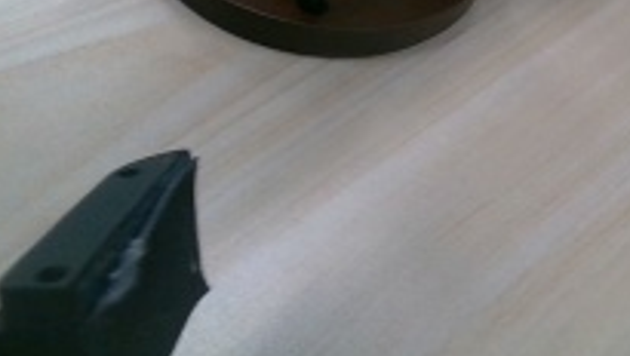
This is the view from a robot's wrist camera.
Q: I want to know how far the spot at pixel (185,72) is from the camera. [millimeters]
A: ~169 millimeters
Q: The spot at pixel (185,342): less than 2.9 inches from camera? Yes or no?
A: no
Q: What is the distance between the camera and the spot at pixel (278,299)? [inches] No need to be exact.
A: ~5 inches
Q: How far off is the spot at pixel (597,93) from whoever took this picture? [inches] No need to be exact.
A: ~7 inches
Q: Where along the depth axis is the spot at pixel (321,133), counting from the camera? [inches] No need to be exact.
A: ~6 inches
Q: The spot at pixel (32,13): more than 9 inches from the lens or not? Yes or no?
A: no
